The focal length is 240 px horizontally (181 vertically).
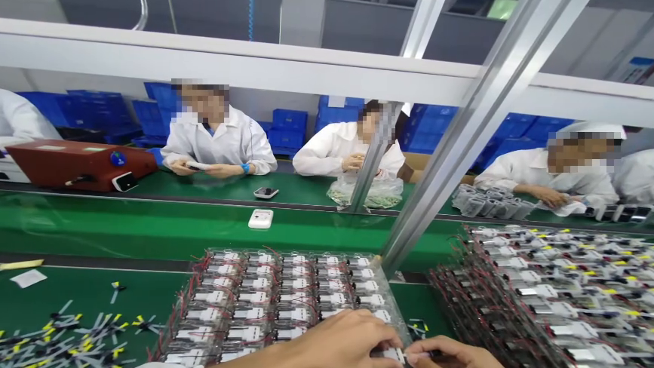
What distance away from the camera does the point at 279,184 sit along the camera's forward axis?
1.056 m

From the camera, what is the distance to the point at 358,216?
83.7 centimetres

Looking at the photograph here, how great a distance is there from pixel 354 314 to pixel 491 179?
1.378m

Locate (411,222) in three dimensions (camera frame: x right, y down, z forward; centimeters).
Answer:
(14.0, 8.5, 39.9)

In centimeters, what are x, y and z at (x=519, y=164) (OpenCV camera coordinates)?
(98.2, -11.7, 133.1)

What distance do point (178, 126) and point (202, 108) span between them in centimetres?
17.3

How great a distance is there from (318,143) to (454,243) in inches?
29.53

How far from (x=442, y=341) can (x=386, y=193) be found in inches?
26.40

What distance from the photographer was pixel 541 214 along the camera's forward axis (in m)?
1.155

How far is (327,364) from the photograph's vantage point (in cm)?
18.8

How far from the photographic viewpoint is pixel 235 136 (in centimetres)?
103.8

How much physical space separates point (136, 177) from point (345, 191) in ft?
2.508

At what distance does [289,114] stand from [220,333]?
3.885 metres

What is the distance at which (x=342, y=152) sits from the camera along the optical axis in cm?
109.6

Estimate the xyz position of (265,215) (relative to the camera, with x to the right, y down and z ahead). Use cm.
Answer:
(-18.5, 12.4, 68.7)

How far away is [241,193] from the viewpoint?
0.998m

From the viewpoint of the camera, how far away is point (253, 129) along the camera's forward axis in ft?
3.364

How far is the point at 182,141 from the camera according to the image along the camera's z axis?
3.345 ft
